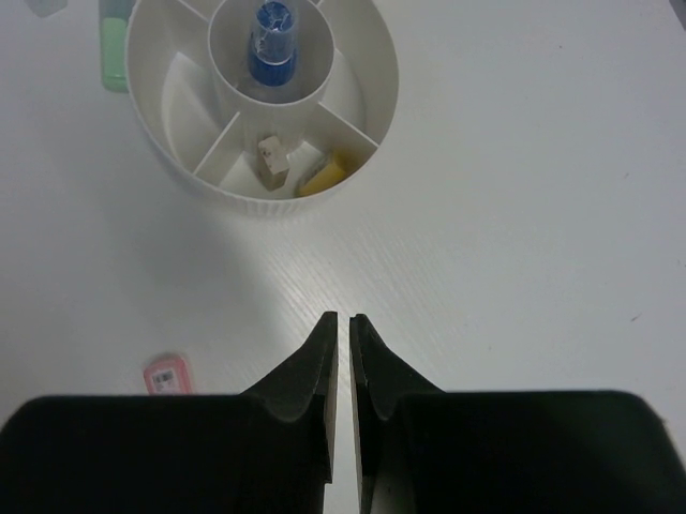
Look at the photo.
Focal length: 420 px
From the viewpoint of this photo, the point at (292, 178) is 30.4 cm away.
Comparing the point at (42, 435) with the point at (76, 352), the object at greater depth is the point at (76, 352).
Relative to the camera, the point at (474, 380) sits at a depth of 34.7 cm.
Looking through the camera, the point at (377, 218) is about 33.4 cm away.
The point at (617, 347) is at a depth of 38.0 cm.
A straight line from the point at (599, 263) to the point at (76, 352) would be 42.7 cm long.
